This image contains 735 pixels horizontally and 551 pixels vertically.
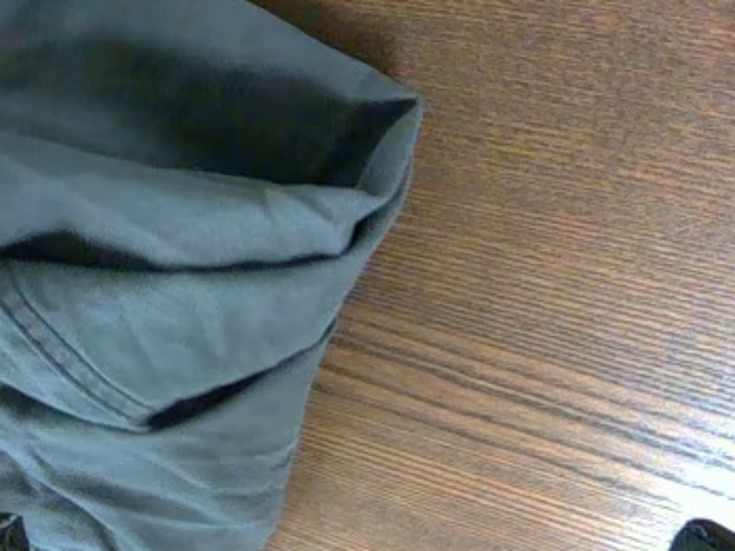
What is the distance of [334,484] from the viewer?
0.273m

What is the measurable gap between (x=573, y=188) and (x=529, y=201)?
0.56 inches

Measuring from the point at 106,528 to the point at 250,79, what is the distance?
0.514ft

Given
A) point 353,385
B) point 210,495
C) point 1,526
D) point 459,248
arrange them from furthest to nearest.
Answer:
point 353,385
point 459,248
point 210,495
point 1,526

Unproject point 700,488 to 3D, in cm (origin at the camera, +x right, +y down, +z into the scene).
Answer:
(11.1, 7.1, 22.8)

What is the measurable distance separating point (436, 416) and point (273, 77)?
0.433 ft

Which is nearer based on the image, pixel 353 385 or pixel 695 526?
pixel 695 526

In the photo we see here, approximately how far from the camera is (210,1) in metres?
0.211

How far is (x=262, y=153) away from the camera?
21.8 centimetres

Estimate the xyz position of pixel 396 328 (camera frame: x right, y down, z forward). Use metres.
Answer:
(0.010, 0.019, 0.250)

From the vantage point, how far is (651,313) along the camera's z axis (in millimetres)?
221

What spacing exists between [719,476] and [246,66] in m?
0.202

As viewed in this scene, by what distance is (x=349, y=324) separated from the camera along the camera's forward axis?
25.5 cm

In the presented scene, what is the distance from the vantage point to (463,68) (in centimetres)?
22.3

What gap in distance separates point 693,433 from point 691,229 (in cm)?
6.8

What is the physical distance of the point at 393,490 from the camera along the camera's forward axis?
0.871 feet

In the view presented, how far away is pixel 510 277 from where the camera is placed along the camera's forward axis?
9.17 inches

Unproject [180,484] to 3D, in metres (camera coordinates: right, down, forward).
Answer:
(-0.059, 0.066, 0.213)

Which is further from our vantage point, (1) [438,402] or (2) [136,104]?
(1) [438,402]

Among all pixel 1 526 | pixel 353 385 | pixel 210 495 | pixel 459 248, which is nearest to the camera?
pixel 1 526

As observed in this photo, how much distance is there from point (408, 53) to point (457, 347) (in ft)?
0.331

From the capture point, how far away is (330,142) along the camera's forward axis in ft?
0.694
